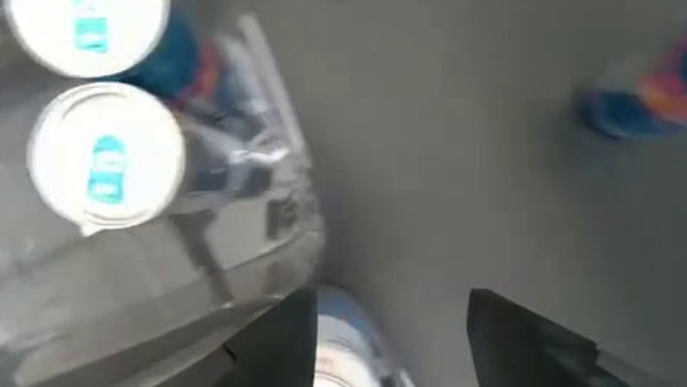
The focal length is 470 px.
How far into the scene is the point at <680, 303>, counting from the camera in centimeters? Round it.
32
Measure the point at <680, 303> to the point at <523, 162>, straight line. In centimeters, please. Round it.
15
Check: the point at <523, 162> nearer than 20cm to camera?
No.
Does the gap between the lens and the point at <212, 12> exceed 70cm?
No.
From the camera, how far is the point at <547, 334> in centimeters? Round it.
8
